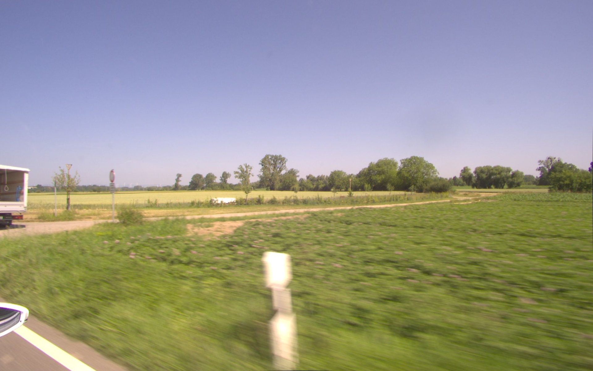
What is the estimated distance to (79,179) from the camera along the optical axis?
26.9 m

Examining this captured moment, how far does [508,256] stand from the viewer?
7.56 metres

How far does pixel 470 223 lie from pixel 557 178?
70.8 meters

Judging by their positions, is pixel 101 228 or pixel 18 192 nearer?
pixel 101 228

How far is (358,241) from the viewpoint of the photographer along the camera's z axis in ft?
28.2

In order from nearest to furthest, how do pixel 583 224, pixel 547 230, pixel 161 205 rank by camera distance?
pixel 547 230 < pixel 583 224 < pixel 161 205

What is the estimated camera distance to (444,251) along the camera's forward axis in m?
7.30

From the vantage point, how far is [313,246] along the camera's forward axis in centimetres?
821

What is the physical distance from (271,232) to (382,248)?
374 cm

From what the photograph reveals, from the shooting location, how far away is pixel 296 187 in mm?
48538

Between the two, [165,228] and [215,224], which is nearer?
[165,228]

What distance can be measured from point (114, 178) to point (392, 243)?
13278 mm

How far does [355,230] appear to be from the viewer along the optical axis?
11615 millimetres

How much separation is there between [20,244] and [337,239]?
310 inches

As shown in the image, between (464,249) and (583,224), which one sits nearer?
(464,249)

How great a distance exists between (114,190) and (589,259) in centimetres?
1757

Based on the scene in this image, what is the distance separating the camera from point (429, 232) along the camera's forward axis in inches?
480

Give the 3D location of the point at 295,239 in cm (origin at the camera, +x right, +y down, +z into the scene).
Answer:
(-5, 161, 1058)

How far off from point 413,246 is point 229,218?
1446 centimetres

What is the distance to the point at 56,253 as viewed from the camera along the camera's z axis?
6161 mm

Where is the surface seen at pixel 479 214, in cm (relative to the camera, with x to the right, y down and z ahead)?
(1273, 158, 2114)

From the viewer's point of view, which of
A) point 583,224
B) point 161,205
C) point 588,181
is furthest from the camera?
point 588,181

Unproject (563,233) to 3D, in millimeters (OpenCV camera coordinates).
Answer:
(10431, 1605, 11862)
